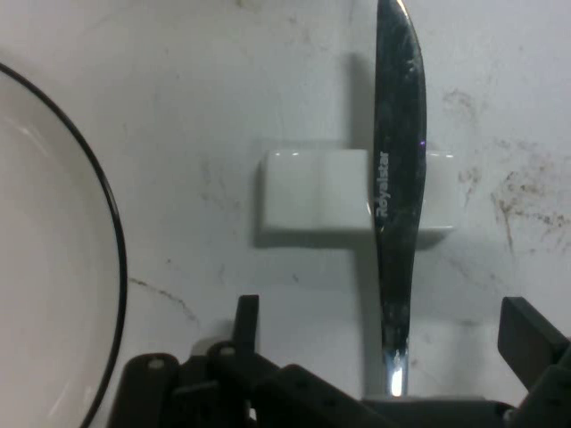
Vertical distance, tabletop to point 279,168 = 0.016 m.
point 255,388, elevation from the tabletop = 0.092 m.
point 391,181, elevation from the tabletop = 0.021 m.
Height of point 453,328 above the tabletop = 0.000 m.
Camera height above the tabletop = 0.208 m.
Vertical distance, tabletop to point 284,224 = 0.016 m.
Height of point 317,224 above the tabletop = 0.016 m.
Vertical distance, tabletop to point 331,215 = 0.016 m.
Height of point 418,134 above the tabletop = 0.024 m.
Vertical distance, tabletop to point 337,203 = 0.016 m.
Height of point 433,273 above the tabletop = 0.000 m.
